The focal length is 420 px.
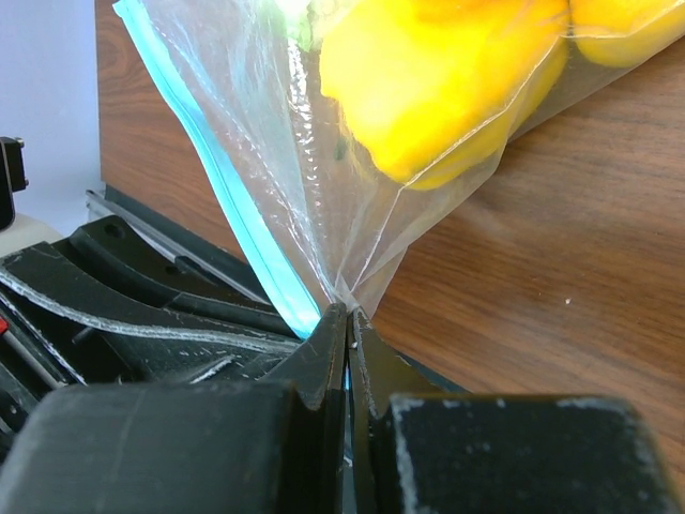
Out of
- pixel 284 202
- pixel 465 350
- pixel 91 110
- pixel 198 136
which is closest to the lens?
pixel 284 202

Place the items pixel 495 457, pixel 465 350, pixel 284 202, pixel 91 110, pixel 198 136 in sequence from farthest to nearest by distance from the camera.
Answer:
pixel 91 110
pixel 465 350
pixel 198 136
pixel 284 202
pixel 495 457

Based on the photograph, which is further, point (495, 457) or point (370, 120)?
point (370, 120)

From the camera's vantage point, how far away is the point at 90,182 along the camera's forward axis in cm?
58.3

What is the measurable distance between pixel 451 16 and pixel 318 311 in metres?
0.12

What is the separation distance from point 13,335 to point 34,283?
0.02 meters

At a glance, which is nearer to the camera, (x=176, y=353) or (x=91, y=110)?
(x=176, y=353)

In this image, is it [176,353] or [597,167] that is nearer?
[176,353]

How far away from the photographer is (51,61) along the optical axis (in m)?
0.51

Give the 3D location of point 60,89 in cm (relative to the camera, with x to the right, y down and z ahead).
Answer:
(-36.3, -21.8, 51.9)

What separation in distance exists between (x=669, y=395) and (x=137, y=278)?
0.23 metres

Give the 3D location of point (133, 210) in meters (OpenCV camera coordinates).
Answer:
(-0.271, -0.066, 0.520)

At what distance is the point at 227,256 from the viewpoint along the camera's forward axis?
390 millimetres

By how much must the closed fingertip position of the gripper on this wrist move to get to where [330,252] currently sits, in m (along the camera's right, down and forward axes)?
(-0.006, -0.022, 0.009)

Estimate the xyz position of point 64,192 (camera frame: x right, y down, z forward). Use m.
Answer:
(-0.390, -0.097, 0.567)

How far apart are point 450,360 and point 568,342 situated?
67mm

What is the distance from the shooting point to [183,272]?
0.604 feet

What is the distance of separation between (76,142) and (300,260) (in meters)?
0.54

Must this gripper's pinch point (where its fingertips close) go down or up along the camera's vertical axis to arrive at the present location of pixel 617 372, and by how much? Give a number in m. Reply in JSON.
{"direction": "down", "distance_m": 0.030}

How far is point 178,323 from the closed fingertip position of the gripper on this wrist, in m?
0.06

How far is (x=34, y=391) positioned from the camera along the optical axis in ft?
0.51

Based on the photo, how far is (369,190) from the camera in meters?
0.17

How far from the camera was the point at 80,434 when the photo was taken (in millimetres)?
31

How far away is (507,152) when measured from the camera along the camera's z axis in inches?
7.99

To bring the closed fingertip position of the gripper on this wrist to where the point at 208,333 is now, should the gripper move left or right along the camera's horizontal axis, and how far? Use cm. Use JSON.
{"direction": "left", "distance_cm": 4.9}

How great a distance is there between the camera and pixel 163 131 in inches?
17.16
